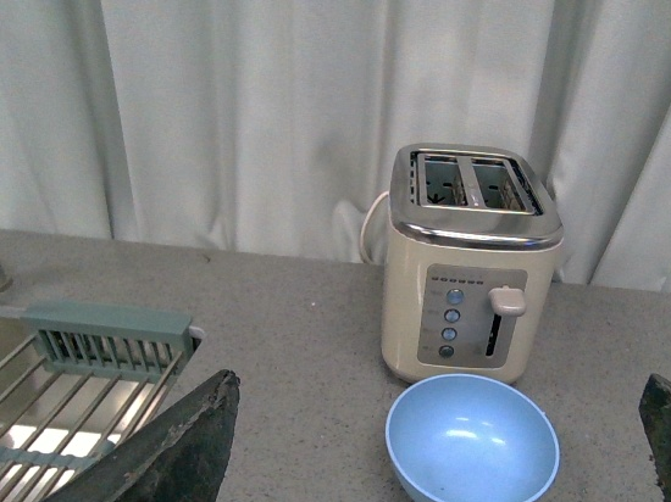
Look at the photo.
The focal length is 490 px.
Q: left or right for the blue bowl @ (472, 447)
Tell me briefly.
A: That's right.
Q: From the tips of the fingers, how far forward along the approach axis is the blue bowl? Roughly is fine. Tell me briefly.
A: The blue bowl: 23 centimetres.
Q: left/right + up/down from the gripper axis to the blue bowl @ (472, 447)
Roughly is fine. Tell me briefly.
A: Move the gripper 6 centimetres right and 27 centimetres down.
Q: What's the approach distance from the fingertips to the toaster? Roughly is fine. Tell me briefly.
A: Estimated 29 centimetres.
